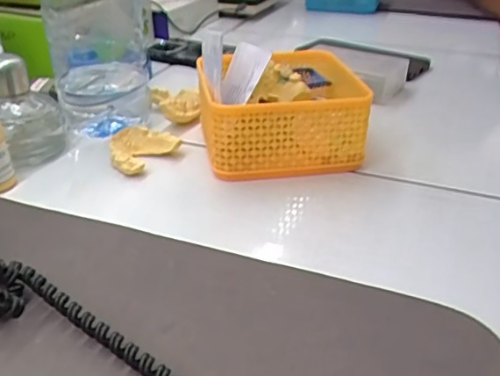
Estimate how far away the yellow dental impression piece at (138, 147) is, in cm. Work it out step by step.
Endpoints: (115, 168), (169, 133)
True size ≈ 5.5 cm
Apparent size = √((169 − 115)² + (168 − 133)²) = 64 px
Focal length ≈ 530 px
Distance from the camera = focal length × true size / apparent size = 530 × 5.5 / 64 = 45.5 cm
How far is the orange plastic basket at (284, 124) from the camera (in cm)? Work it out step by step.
Endpoints: (200, 114), (370, 114)
True size ≈ 15.0 cm
Apparent size = 370 − 200 = 170 px
Distance from the camera = focal length × true size / apparent size = 530 × 15.0 / 170 = 46.8 cm
